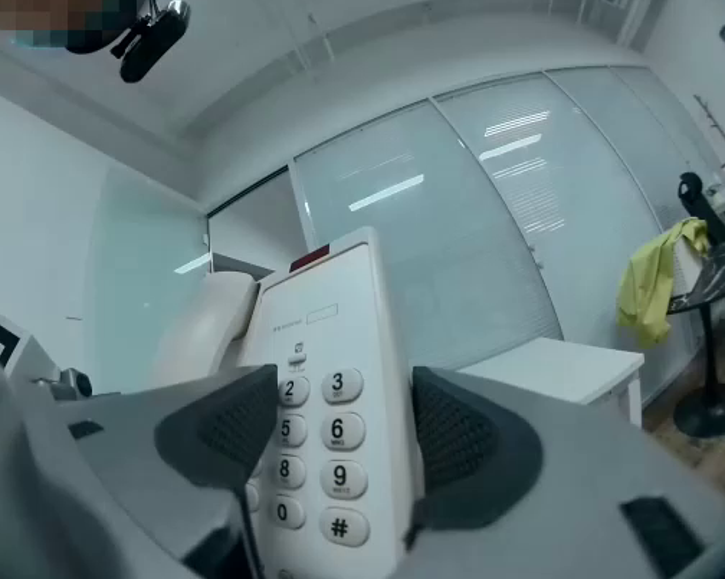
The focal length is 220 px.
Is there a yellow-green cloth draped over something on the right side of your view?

Yes, a yellow-green cloth is draped there.

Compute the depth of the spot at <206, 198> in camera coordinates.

Depth: 59.5 inches.

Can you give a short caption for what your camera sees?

Gripper around a white telephone in an office

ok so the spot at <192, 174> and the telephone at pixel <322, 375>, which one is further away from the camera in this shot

Farther: the spot at <192, 174>

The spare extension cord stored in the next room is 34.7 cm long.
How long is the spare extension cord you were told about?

The spare extension cord is 34.7 cm long.

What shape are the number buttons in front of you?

They are rounded ovals.

